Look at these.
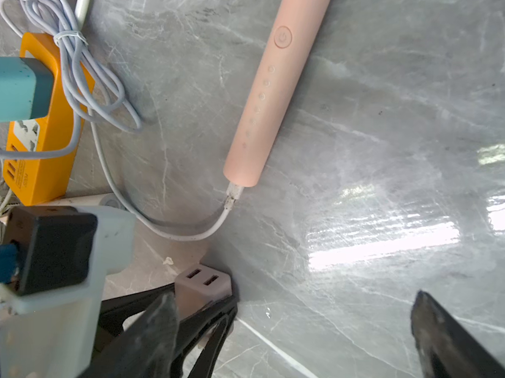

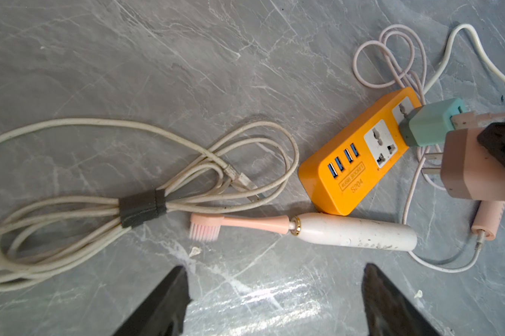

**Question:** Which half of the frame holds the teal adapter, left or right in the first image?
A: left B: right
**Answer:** A

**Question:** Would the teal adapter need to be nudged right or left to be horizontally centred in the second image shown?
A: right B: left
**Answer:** B

